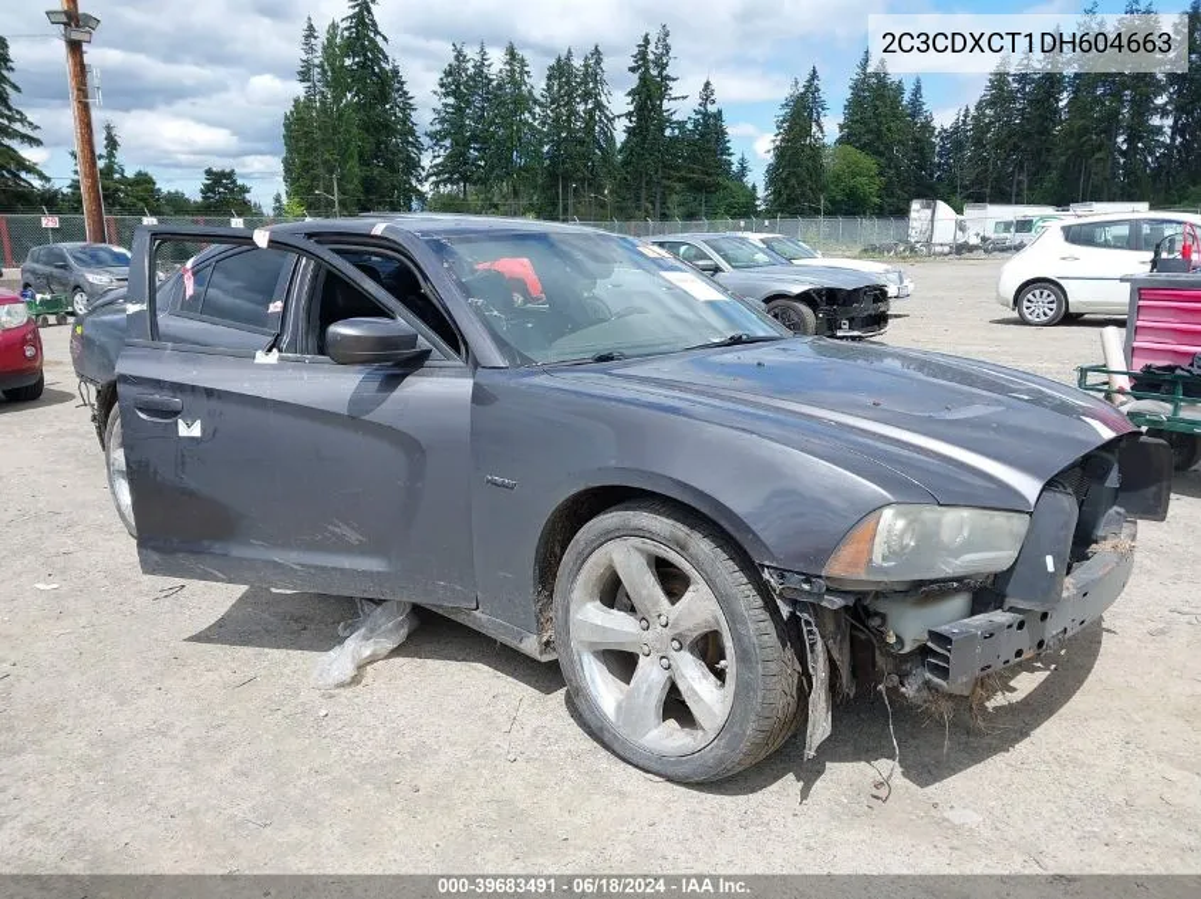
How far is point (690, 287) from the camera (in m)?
4.07
